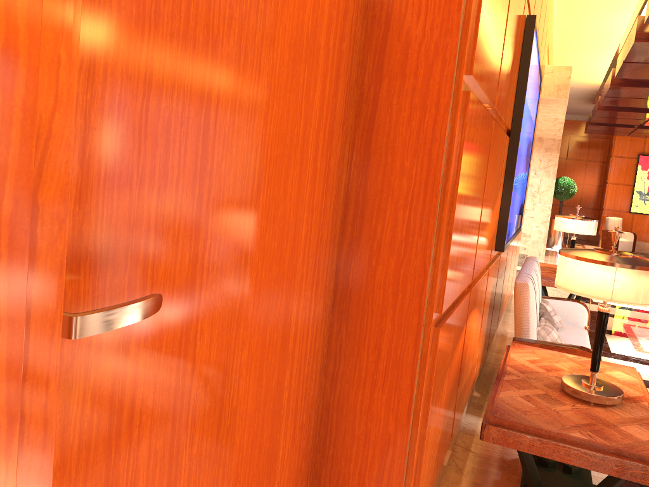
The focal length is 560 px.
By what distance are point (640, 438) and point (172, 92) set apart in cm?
225

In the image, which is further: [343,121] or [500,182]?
[500,182]

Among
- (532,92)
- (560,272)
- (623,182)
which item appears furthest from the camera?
(623,182)

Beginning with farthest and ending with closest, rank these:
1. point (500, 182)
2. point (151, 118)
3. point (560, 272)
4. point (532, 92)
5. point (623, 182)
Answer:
point (623, 182) > point (532, 92) > point (500, 182) > point (560, 272) > point (151, 118)

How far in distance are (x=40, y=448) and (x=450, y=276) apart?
66.6 inches

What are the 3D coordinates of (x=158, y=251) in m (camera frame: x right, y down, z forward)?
(-0.31, 0.06, 1.05)

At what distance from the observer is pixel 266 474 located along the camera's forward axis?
1.65 m

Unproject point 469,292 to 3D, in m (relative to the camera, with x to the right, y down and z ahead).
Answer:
(0.67, 0.33, 2.60)

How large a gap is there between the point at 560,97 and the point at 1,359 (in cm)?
789

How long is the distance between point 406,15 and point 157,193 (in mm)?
1163

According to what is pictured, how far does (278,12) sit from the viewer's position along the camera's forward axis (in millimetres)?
1347

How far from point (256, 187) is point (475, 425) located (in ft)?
9.43

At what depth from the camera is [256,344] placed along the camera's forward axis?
1.47 meters

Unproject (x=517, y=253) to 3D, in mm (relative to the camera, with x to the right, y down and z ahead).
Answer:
(2303, 393, 6702)

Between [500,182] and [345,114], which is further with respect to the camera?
[500,182]

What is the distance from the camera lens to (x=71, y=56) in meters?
0.38

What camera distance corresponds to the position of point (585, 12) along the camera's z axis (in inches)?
324

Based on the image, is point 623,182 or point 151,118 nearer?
point 151,118

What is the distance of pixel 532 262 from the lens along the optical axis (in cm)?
468

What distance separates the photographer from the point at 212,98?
114cm

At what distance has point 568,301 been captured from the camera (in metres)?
5.04

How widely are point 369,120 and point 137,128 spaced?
1.06 m

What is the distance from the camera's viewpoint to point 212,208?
1.20 meters
